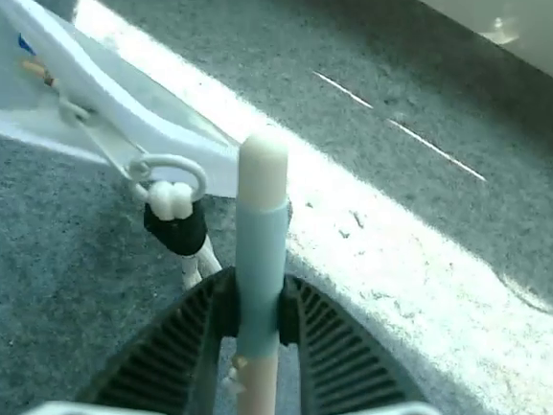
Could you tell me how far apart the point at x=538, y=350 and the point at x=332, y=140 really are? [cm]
20.3 cm
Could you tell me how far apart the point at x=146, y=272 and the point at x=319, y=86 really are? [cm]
20.1 cm
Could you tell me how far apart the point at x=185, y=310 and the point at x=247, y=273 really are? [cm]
2.0 cm
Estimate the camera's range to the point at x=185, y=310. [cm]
Maybe 10.7 cm.
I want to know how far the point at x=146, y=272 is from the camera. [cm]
It's 27.9 cm away.
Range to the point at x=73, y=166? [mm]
Approximately 303 mm.
